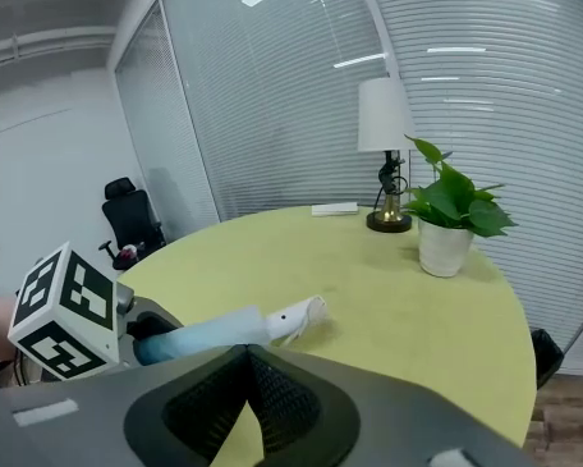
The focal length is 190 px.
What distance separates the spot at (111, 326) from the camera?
9.5 cm
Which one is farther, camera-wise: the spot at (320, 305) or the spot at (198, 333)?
the spot at (320, 305)
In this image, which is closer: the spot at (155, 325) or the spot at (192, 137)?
the spot at (155, 325)
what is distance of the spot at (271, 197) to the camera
99.7 cm
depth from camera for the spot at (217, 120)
94.0 cm
